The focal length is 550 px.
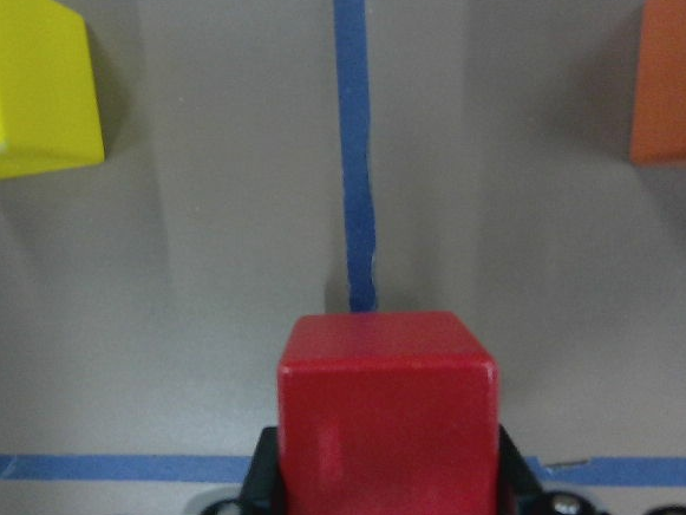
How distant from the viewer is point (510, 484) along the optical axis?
0.121 meters

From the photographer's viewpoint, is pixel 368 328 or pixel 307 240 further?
pixel 307 240

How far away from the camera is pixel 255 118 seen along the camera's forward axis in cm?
18.0

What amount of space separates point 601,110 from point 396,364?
0.337 feet

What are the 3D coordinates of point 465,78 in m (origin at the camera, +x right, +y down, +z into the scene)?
(0.038, -0.055, 0.170)

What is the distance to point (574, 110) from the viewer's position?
167mm

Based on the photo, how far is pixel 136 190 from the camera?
188 mm

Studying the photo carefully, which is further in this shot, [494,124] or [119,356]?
[119,356]

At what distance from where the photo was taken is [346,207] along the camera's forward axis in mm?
180

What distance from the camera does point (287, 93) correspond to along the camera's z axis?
7.01 inches

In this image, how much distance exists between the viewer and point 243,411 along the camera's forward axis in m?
0.192

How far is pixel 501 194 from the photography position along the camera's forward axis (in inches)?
6.79

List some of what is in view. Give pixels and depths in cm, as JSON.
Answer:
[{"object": "red block", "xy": [387, 422], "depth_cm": 12.8}]

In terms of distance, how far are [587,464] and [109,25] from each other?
213mm

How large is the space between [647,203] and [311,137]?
0.106 m

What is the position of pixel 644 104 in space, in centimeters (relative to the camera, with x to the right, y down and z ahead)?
(8.6, -4.4, 15.8)

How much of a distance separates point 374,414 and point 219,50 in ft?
0.412
